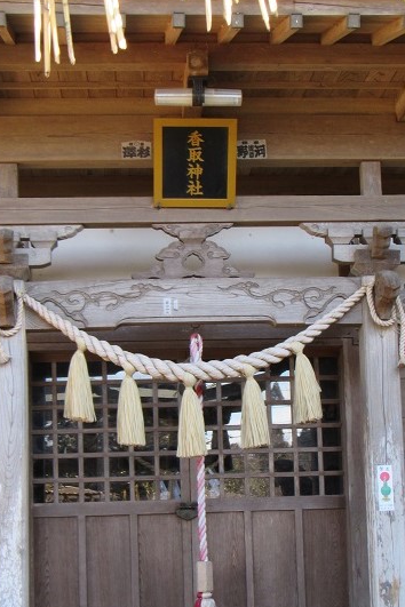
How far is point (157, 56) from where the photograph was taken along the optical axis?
6.04 metres

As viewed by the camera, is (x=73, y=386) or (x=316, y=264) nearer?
(x=73, y=386)

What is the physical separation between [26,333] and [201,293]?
116cm

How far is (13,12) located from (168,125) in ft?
4.01

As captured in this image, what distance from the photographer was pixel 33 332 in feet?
20.9

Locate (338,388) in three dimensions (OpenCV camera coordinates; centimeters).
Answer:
(96, 60, 725)

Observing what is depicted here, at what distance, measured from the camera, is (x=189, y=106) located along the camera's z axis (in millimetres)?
6161

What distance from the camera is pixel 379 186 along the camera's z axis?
6.37 meters

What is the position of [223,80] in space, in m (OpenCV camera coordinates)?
(0.13, -1.35, 6.27)

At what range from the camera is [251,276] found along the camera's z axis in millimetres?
6221

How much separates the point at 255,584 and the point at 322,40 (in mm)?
3589

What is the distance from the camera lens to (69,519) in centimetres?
701

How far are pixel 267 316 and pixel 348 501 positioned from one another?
161 centimetres

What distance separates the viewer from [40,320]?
6.06 meters

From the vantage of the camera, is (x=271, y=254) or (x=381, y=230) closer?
(x=381, y=230)

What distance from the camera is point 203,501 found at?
6.32 meters

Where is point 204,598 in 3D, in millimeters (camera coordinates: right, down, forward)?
(10, 1736, 6050)

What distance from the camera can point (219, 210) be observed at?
6224 millimetres

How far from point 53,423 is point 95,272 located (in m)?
1.08

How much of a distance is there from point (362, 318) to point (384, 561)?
143cm

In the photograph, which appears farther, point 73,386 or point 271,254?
point 271,254
